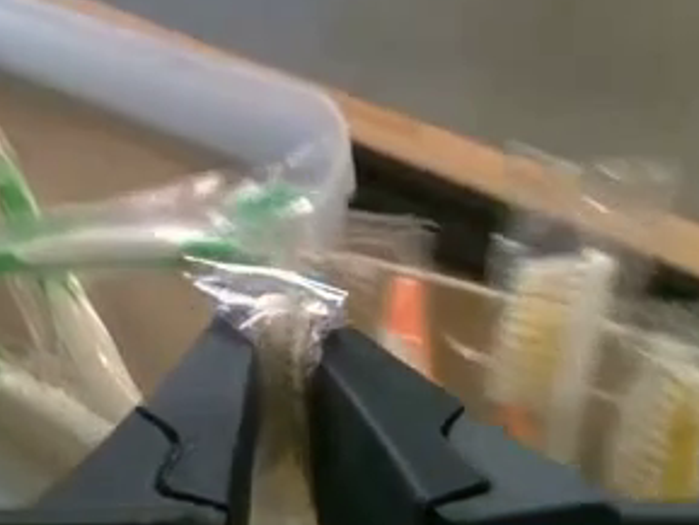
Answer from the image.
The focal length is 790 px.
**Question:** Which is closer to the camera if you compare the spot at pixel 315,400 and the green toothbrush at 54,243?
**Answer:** spot at pixel 315,400

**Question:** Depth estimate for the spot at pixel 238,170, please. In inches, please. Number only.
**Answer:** 9.3

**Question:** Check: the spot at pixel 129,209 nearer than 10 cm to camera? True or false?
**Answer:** false

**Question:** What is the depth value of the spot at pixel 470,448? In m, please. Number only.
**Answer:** 0.071

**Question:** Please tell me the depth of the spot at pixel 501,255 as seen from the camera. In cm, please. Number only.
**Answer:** 23.6

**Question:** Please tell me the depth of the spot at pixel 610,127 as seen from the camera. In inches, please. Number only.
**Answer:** 48.9

